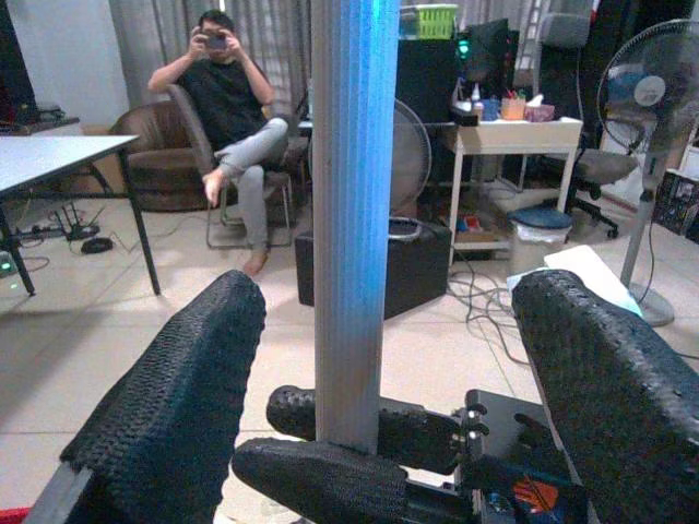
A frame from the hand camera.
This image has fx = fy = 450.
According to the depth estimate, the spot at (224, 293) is 8.8 centimeters from the camera.
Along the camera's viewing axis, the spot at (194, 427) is 6.4 centimeters out.
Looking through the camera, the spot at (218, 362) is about 7.2 centimeters away.
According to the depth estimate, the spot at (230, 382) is 8.0 centimeters from the camera.
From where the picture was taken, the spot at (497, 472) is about 15.1 centimeters away.
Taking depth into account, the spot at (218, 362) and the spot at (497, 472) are 12.0 centimeters apart.
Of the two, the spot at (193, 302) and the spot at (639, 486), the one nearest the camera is the spot at (639, 486).
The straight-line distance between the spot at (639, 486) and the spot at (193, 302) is 8.7 centimeters.
